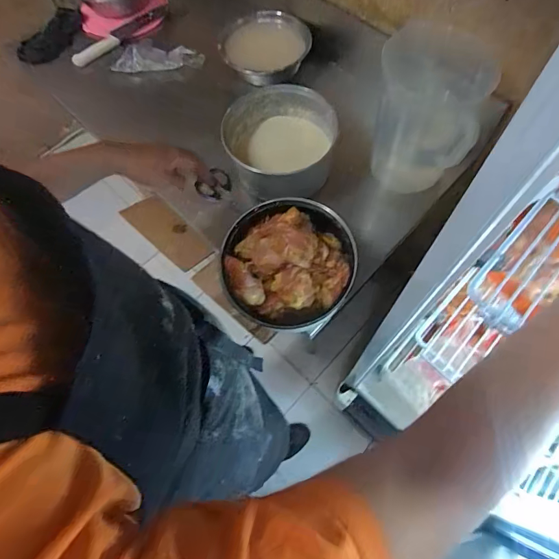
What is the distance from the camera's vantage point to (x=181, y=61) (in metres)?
1.007

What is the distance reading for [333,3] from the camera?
34.39 inches

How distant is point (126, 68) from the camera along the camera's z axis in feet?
3.413

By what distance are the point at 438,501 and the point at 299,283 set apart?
38.6cm

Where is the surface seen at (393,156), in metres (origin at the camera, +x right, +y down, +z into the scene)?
(0.233, -0.251, 0.724)

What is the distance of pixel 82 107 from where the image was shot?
1.128 m

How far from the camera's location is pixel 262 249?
2.095ft

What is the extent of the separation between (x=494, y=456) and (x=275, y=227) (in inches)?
18.00

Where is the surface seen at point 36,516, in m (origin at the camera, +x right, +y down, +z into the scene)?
(-0.096, 0.093, 0.165)

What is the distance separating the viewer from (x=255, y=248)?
64.7 cm

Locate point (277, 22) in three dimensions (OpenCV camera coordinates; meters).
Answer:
(-0.003, -0.701, 0.974)

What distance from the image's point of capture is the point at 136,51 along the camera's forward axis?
1.027 metres

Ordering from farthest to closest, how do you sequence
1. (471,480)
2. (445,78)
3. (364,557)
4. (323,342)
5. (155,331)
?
(323,342) > (445,78) > (155,331) > (471,480) > (364,557)

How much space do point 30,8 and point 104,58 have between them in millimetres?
851

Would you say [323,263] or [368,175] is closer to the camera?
[323,263]

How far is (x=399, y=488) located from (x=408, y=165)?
656mm

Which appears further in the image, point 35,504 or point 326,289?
point 326,289

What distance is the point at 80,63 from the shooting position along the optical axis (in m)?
1.050

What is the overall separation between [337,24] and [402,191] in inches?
19.89

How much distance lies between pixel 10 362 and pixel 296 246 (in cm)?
44.9

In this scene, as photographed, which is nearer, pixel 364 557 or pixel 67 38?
pixel 364 557

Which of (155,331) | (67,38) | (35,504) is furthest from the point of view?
(67,38)

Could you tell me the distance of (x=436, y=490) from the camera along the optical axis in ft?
0.841
